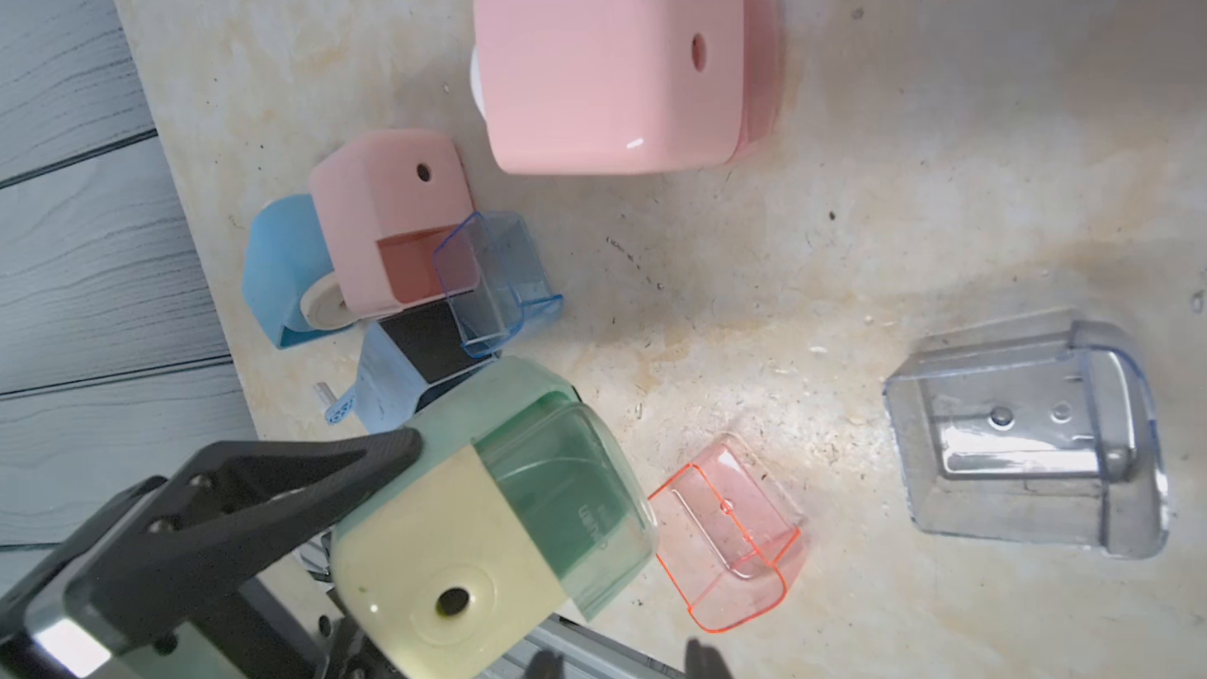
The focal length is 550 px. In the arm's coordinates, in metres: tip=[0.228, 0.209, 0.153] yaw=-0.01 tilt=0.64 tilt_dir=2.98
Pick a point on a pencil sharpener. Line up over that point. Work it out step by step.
Pencil sharpener: pixel (432, 591)
Spot straight below the gripper: (864, 376)
Gap right in the image ≈ -0.068 m
Gap up in the image ≈ -0.027 m
Image right, in the arm's axes = (cos(yaw), sin(yaw)) = (cos(-0.01), sin(-0.01)) = (1.000, -0.010)
Image up, in the arm's axes = (-sin(yaw), cos(yaw)) = (0.010, 1.000)
Move = gap right × image right + gap up × image up = -0.068 × (1.000, -0.010) + (-0.027) × (0.010, 1.000) = (-0.068, -0.026) m
Target = tip + move = (0.228, 0.209) + (-0.068, -0.026) = (0.160, 0.183) m
Length of the move = √((-0.068)² + (-0.026)²) = 0.073 m
Lined up already (within 0.02 m)? 0.073 ≥ 0.02, so no
